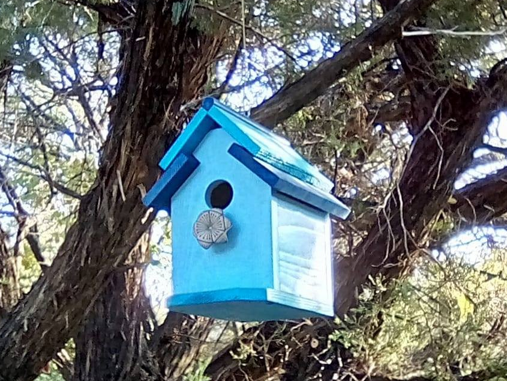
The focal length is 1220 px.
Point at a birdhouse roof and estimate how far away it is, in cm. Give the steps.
Position in the image: (251, 155)
Endpoints: (174, 142), (332, 184)
Size in the image = sqrt((332 - 174)**2 + (184 - 142)**2) = 163 px
Real size ~ 20.8 cm
Distance = focal length * real size / size in the image = 1220 * 20.8 / 163 = 155.7 cm
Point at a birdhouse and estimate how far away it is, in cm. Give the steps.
Position in the image: (246, 222)
Endpoints: (199, 110), (287, 318)
Size in the image = sqrt((287 - 199)**2 + (318 - 110)**2) = 226 px
Real size ~ 28.2 cm
Distance = focal length * real size / size in the image = 1220 * 28.2 / 226 = 152.2 cm
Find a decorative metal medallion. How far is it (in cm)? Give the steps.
Position in the image: (212, 228)
Endpoints: (200, 244), (223, 211)
Size in the image = sqrt((223 - 200)**2 + (244 - 211)**2) = 40 px
Real size ~ 5.0 cm
Distance = focal length * real size / size in the image = 1220 * 5.0 / 40 = 152.5 cm
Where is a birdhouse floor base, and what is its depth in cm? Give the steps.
Position in the image: (248, 305)
Endpoints: (167, 301), (332, 309)
Size in the image = sqrt((332 - 167)**2 + (309 - 301)**2) = 165 px
Real size ~ 20.4 cm
Distance = focal length * real size / size in the image = 1220 * 20.4 / 165 = 150.8 cm
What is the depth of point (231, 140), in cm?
153.9
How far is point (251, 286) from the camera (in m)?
1.467
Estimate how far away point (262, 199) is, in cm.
149.8
